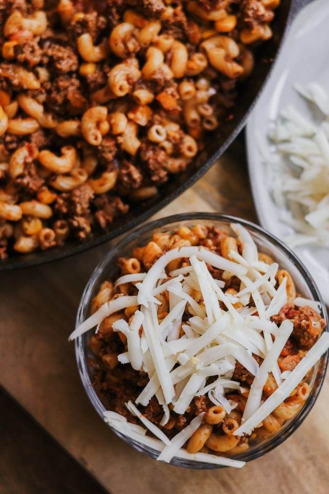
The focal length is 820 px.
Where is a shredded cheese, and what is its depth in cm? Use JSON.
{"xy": [180, 439], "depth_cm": 34.7}
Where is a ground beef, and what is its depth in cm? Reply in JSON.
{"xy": [302, 323], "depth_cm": 35.0}
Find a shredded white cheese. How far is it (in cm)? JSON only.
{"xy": [267, 369], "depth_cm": 33.6}
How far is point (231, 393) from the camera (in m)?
0.347
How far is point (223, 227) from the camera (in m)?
0.394
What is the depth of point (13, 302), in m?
0.427
